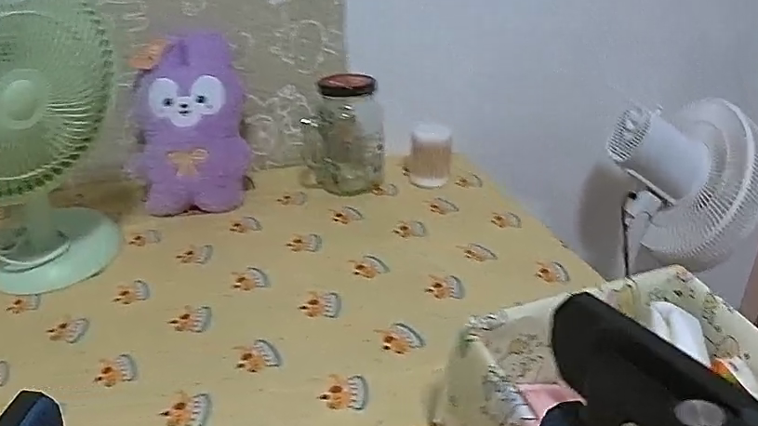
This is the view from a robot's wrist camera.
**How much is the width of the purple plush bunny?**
12 cm

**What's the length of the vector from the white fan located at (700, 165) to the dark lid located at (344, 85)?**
56 cm

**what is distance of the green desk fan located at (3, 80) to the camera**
42 cm

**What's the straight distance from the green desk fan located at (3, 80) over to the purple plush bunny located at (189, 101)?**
27 cm

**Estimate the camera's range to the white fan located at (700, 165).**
71 cm

